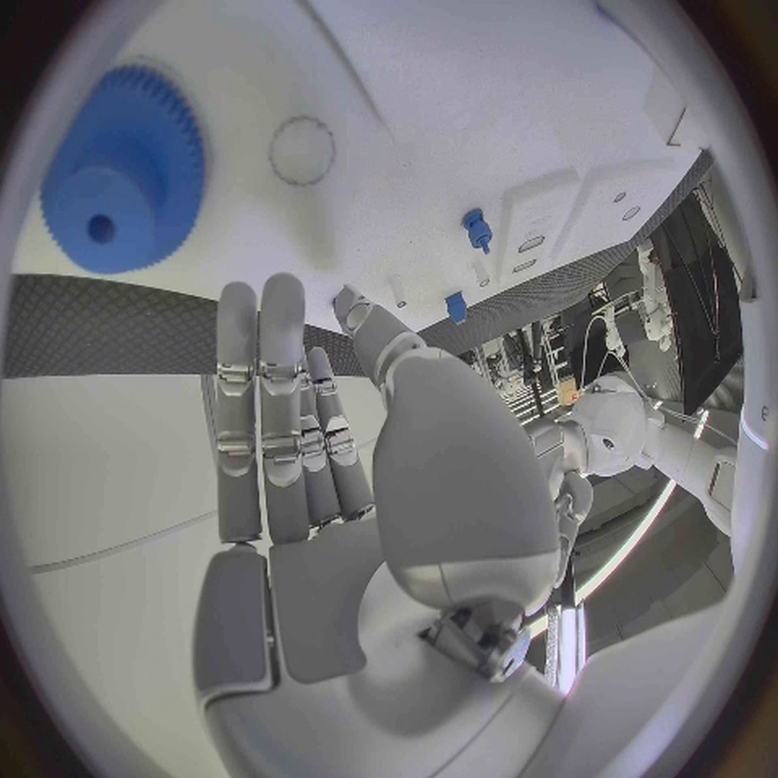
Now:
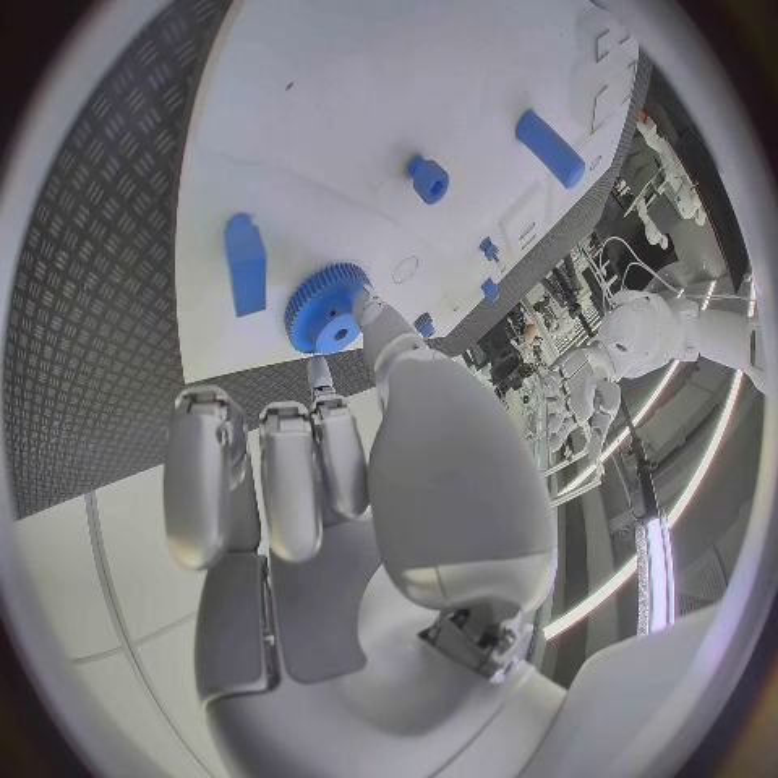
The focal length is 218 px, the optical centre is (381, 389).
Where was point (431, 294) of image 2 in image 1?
[367, 263]
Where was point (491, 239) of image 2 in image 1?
[486, 214]
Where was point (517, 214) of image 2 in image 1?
[535, 198]
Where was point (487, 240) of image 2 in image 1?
[478, 213]
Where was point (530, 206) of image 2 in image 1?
[553, 201]
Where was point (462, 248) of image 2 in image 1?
[438, 196]
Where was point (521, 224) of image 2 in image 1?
[530, 223]
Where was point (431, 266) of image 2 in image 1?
[374, 192]
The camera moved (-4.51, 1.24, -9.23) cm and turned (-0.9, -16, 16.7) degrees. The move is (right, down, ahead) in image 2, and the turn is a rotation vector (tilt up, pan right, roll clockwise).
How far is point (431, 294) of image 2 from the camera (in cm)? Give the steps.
In image 1: (367, 263)
Lens distortion: too large to triangulate
Estimated depth ~ 22.3 cm
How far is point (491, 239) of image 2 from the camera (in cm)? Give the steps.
In image 1: (486, 214)
Lens distortion: too large to triangulate
Estimated depth ~ 19.0 cm
